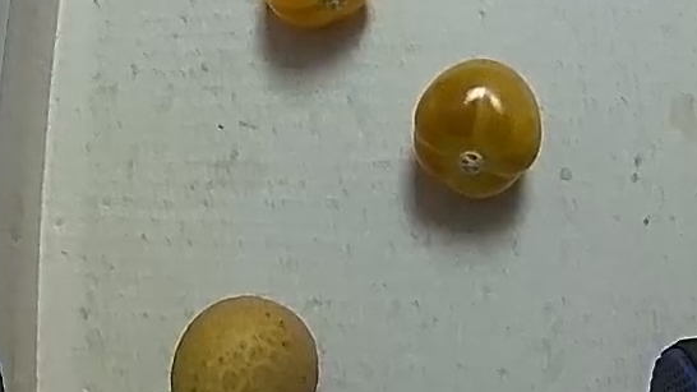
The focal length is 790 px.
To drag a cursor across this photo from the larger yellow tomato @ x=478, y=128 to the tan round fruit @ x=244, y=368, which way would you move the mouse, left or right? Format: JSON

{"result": "left"}

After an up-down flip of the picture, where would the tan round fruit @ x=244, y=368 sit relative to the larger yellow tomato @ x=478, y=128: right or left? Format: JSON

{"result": "left"}

